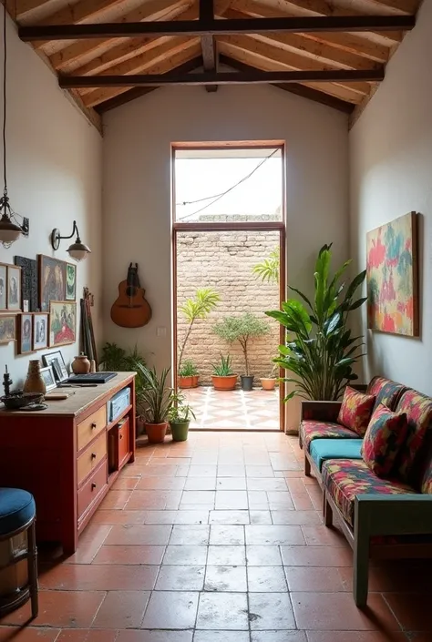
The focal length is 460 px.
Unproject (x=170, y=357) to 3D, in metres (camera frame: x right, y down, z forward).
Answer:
(-0.54, 0.43, 5.52)

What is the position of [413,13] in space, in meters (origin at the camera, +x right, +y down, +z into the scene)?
(1.44, -2.24, 3.38)

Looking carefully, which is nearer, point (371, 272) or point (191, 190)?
point (371, 272)

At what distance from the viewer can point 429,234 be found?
10.4ft

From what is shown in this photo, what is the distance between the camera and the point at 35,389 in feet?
10.4

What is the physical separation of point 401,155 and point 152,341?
3261 millimetres

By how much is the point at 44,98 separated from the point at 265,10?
7.30 feet

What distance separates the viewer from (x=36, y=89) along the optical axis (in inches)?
146

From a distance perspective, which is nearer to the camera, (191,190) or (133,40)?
(133,40)

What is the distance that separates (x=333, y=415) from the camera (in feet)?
13.7

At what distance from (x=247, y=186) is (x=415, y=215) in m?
2.88

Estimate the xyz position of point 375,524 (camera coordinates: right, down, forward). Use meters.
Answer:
(0.78, 0.99, 2.25)

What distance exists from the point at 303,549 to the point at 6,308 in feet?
8.01

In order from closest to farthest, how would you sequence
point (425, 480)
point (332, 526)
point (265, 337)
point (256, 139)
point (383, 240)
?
point (425, 480) < point (332, 526) < point (383, 240) < point (256, 139) < point (265, 337)

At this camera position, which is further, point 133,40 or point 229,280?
point 229,280

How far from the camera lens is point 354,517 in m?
2.30

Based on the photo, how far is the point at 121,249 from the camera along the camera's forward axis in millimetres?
5512

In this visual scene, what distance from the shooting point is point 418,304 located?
11.0 ft

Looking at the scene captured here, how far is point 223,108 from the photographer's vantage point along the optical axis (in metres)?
5.41

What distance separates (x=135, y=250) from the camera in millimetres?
5504

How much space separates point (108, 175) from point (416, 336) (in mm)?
3915

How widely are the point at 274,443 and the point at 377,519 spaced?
9.40ft

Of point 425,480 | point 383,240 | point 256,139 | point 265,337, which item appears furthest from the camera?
point 265,337
